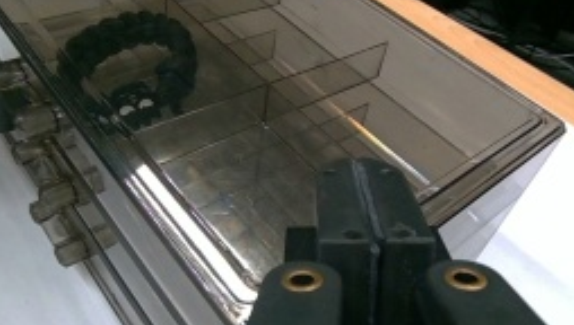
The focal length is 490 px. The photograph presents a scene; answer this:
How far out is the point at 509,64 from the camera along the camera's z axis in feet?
1.367

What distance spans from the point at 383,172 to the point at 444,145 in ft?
0.344

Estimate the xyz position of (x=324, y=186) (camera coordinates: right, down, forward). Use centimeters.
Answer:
(0.7, 0.5, 9.6)

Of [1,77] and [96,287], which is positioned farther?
[96,287]

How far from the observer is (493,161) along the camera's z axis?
0.146m

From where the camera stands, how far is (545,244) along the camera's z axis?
0.258 m

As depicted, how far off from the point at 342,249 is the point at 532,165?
11.0 centimetres

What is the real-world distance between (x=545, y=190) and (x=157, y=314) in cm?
24.6

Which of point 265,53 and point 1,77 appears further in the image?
point 265,53

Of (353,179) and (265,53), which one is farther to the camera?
(265,53)

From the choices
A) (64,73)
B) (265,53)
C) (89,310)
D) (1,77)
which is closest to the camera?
(64,73)

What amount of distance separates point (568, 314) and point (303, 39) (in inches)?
7.39

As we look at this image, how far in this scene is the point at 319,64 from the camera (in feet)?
0.800

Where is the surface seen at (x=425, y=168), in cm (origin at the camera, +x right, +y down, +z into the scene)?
(5.9, 0.2, 20.3)

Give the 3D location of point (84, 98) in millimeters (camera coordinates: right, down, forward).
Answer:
(-50, -16, 124)

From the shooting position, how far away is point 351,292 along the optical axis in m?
0.079

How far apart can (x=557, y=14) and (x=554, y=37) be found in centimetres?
9.2

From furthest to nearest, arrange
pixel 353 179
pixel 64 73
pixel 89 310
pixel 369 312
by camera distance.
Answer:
1. pixel 89 310
2. pixel 64 73
3. pixel 353 179
4. pixel 369 312

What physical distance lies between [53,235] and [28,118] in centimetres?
6.0

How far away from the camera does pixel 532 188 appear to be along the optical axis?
289 mm

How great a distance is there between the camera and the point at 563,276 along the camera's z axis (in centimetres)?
24.4

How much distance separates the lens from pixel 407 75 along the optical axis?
20.6cm

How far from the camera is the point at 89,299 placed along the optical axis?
20.5 cm
